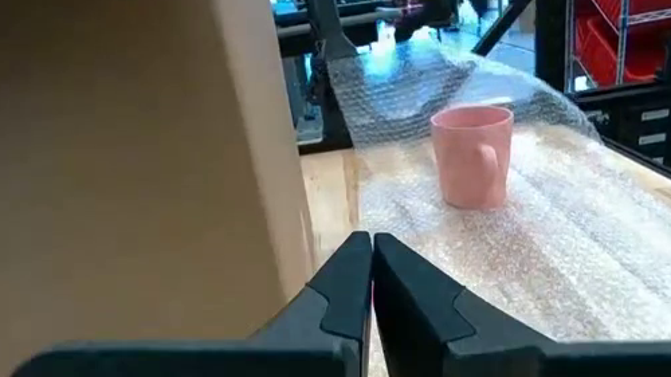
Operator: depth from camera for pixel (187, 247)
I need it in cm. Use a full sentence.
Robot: The estimated depth of pixel (187, 247) from the camera is 19.2 centimeters.
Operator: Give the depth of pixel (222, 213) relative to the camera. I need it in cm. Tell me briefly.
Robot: Pixel (222, 213) sits 19.0 centimeters from the camera.
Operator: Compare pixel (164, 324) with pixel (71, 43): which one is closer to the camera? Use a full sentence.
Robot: Weighing pixel (164, 324) against pixel (71, 43) for camera distance, the nearer is pixel (71, 43).
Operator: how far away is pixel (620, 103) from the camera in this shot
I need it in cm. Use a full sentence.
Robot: From the viewpoint of this photo, pixel (620, 103) is 65.3 centimeters away.
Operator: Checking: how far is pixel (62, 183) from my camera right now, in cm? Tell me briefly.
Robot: Along the camera's viewing axis, pixel (62, 183) is 17.4 centimeters out.
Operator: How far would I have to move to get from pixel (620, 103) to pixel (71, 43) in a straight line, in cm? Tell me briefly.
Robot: As the crow flies, pixel (620, 103) to pixel (71, 43) is 73.0 centimeters.
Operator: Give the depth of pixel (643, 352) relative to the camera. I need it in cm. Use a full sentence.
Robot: From the look of it, pixel (643, 352) is 3.5 centimeters from the camera.
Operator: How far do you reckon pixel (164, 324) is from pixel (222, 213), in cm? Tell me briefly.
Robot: The estimated distance from pixel (222, 213) to pixel (164, 324) is 6.0 centimeters.
